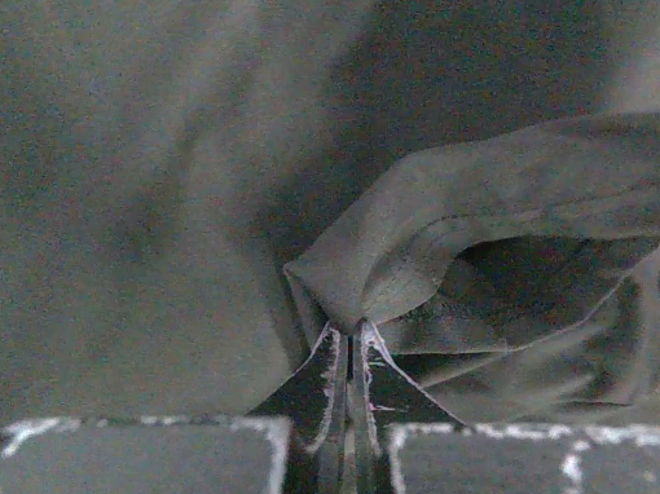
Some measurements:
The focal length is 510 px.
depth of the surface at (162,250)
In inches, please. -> 5.8 inches
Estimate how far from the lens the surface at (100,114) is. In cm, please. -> 13.4 centimeters
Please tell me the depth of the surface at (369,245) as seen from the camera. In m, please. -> 0.137 meters
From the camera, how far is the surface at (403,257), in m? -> 0.145 meters
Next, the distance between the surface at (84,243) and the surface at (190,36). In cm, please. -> 6.3 centimeters
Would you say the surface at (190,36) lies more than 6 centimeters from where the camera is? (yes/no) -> Yes
